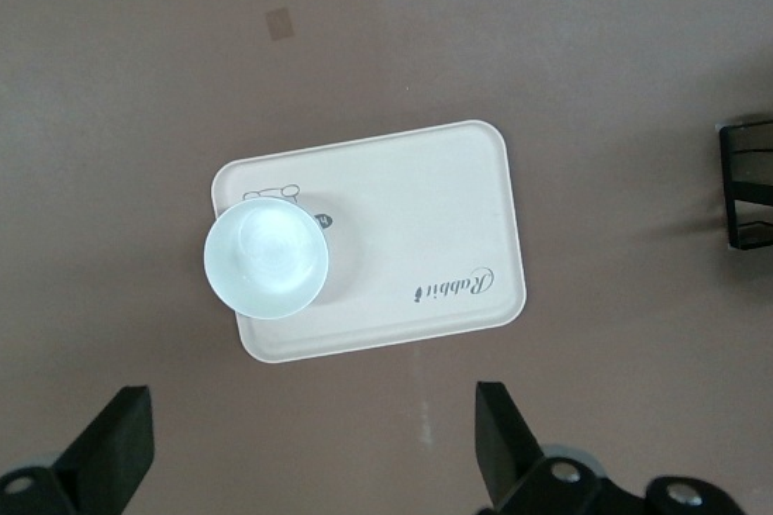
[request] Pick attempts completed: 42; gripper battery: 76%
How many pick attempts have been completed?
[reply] 42 pick attempts
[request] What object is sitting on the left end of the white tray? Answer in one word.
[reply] Bowl
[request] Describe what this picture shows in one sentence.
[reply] A pale bowl sits on one end of a white tray with writing on it, on a brownish surface, with black gripper parts at the bottom and part of a black frame at the right edge.
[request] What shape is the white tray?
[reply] Rectangle with rounded corners
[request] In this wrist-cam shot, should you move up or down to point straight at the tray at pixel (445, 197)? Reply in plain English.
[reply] Needs to go up.
